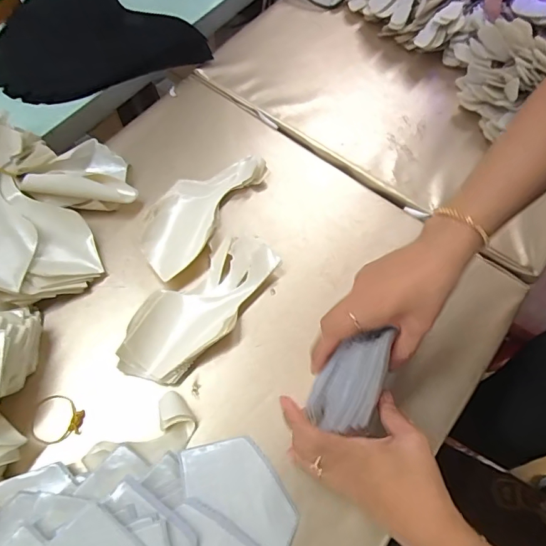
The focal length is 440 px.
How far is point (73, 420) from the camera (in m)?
0.423
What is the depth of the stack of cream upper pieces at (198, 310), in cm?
47.1
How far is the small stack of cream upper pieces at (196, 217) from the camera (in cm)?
51.8
